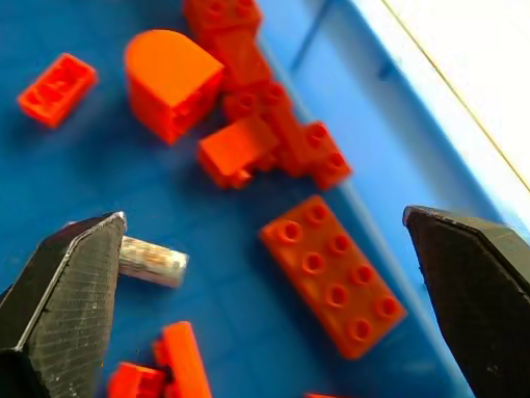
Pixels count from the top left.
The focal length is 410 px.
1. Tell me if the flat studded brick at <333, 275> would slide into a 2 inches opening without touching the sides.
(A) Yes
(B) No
A
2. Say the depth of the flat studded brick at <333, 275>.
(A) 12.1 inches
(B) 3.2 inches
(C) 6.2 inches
C
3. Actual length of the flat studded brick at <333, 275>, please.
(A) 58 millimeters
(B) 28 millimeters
A
